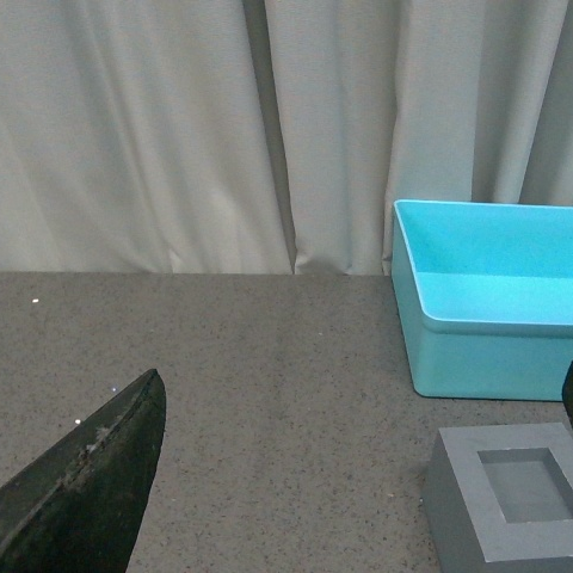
- side offset from the jaws to the square-recess cube at pixel x=511, y=500: Right by 11.4 cm.
- the square-recess cube at pixel x=511, y=500 ahead of fingertips along the gripper's axis: 11.2 cm.
